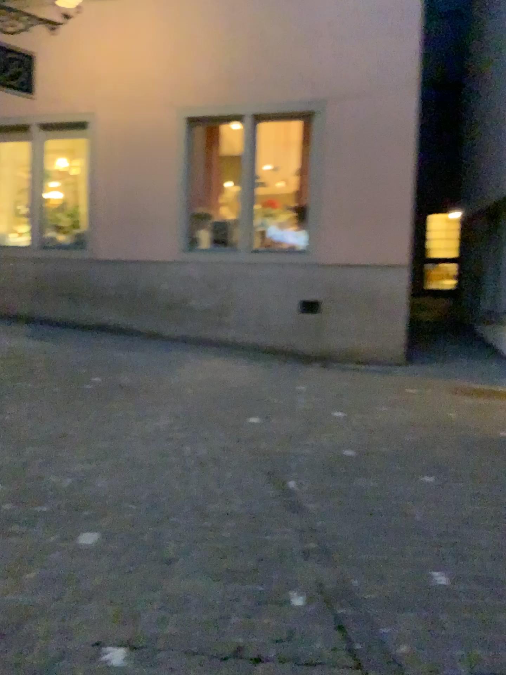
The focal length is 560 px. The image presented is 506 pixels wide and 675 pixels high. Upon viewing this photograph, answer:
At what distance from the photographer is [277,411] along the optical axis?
488 centimetres

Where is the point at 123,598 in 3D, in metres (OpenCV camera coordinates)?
(-0.49, 1.02, 2.13)

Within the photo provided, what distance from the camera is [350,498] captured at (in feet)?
10.4

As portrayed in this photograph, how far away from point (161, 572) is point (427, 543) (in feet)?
4.17

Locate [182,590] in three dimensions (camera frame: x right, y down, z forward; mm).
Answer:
(-274, 1019, 2205)

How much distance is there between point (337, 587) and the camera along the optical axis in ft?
7.58

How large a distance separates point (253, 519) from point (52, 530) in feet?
3.16

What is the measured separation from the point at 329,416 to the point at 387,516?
182cm

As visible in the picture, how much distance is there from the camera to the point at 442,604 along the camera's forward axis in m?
2.22

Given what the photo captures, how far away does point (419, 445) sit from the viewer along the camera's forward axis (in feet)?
13.5

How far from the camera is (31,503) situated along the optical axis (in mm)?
2832

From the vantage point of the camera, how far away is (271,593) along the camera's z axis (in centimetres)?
224

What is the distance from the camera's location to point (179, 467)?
11.4 ft

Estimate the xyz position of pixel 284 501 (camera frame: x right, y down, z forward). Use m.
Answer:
(0.18, 0.94, 3.11)

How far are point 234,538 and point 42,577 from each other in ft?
2.84

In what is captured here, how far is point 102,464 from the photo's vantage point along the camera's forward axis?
11.1 ft
